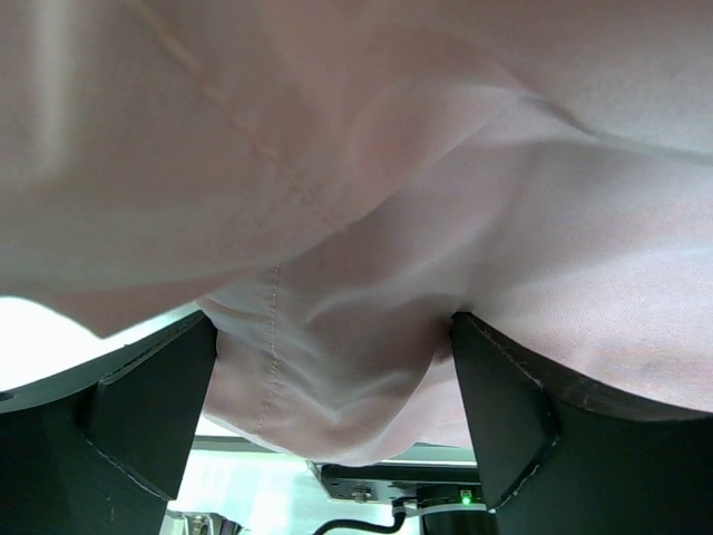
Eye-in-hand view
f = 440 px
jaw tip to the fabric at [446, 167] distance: 0.069 m
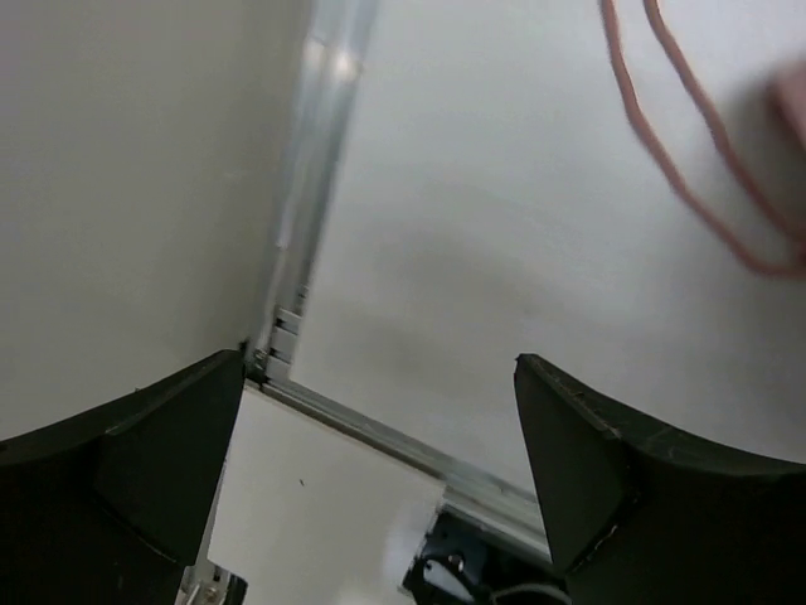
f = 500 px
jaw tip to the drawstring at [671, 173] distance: 0.228 m
